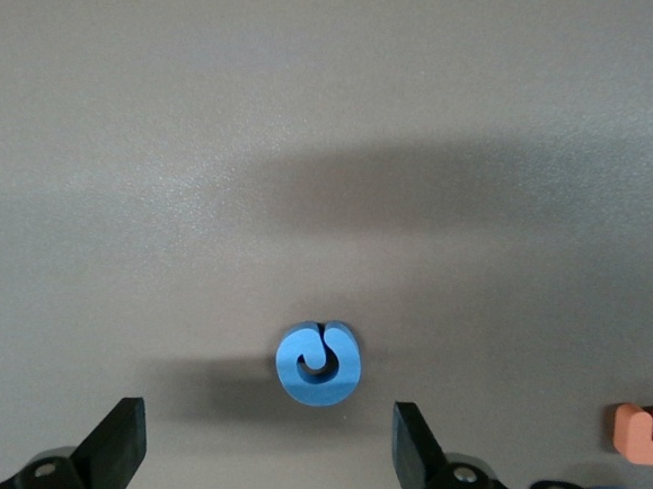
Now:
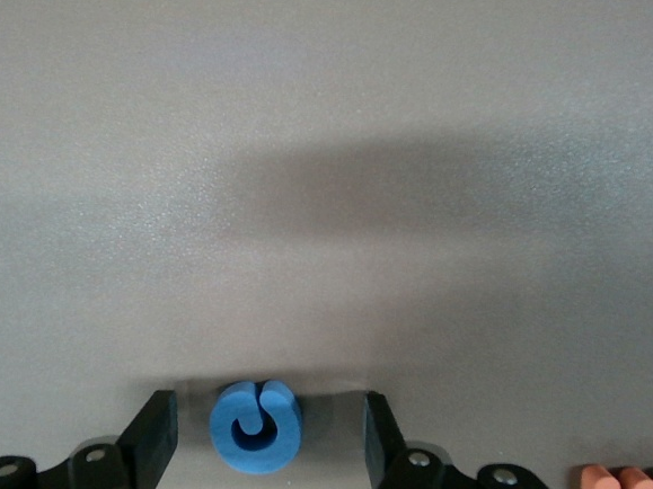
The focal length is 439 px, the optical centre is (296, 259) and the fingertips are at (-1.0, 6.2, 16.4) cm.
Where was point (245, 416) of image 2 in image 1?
[310, 351]
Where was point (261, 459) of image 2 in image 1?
[323, 392]
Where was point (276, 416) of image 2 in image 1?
[339, 351]
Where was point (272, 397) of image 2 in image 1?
[335, 334]
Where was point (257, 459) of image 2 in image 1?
[320, 392]
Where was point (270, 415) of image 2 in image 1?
[332, 350]
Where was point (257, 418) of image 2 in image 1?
[321, 353]
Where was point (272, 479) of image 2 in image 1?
[329, 416]
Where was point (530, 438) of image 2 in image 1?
[569, 378]
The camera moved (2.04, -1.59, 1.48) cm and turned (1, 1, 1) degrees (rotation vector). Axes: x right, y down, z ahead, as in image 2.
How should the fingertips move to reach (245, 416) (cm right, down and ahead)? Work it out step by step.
Match in image 1: (310, 351)
Lens distortion: small
Without the rotation = (310, 351) rotated by (-1, -1, -1) degrees = (304, 359)
Disparity in x = 304 - 245 = 59 px
Pixels from centre = 304 - 296 = 8 px
Depth = (focal length * move right - pixels from centre * move ahead) / disparity = (439 * 2.04 - 8 * 1.48) / 59 = (895.56 - 11.84) / 59 = 883.72 / 59 = 15.0 cm
Right of the camera = (x - centre x) * depth / focal length = (245 - 296) * 15.0 / 439 = -1.7 cm
Down from the camera = (y - centre y) * depth / focal length = (416 - 259) * 15.0 / 439 = 5.4 cm
From the fingertips = (right, down, depth) - fingertips = (-1.7, 5.4, 15.0) - (-1.0, 6.2, 16.4) = (-0.7, -0.8, -1.4) cm
Is that point where the fingertips would close? yes
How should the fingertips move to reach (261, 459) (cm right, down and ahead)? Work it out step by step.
Match in image 1: (323, 392)
Lens distortion: small
Without the rotation = (323, 392) rotated by (-1, -1, -1) degrees = (318, 400)
Disparity in y = 400 - 459 = -59 px
Pixels from centre = 400 - 259 = 141 px
Depth = (focal length * move down - pixels from centre * move ahead) / disparity = (439 * (-1.59) - 141 * 1.48) / (-59) = (-698.01 - 208.68) / (-59) = -906.69 / (-59) = 15.4 cm
Right of the camera = (x - centre x) * depth / focal length = (261 - 296) * 15.4 / 439 = -1.2 cm
Down from the camera = (y - centre y) * depth / focal length = (459 - 259) * 15.4 / 439 = 7.0 cm
From the fingertips = (right, down, depth) - fingertips = (-1.2, 7.0, 15.4) - (-1.0, 6.2, 16.4) = (-0.2, 0.8, -1.0) cm
Is that point where the fingertips would close? yes
